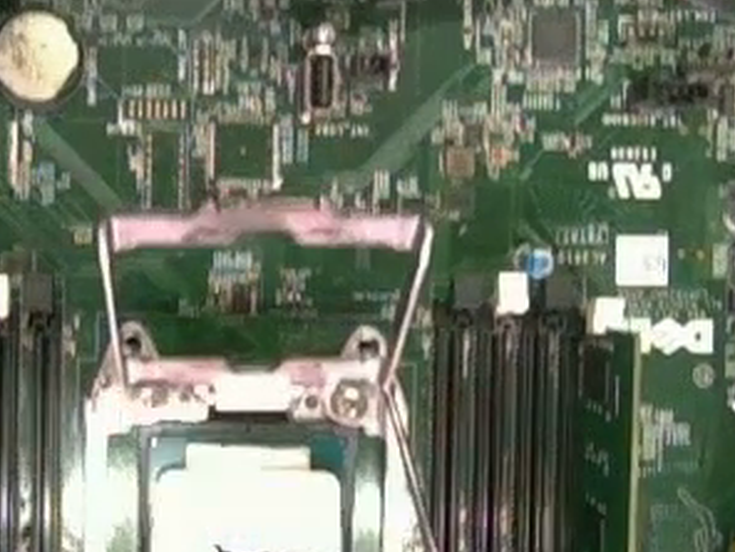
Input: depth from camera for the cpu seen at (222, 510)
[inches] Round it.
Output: ~9 inches.
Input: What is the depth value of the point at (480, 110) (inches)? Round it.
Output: ~10 inches.
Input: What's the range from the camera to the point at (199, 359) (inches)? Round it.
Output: ~9 inches.
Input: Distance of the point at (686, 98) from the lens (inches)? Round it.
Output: ~10 inches.
